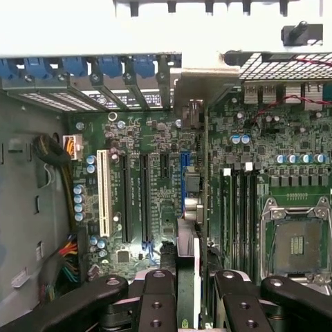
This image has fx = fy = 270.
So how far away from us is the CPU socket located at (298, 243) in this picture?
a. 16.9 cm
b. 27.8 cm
b
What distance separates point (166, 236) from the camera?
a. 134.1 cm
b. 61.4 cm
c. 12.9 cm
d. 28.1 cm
d
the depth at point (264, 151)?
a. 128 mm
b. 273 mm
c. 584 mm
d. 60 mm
b
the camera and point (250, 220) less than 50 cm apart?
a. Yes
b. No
a
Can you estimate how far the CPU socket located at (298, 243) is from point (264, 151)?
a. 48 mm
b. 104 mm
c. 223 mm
b
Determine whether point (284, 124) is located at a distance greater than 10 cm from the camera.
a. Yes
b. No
a
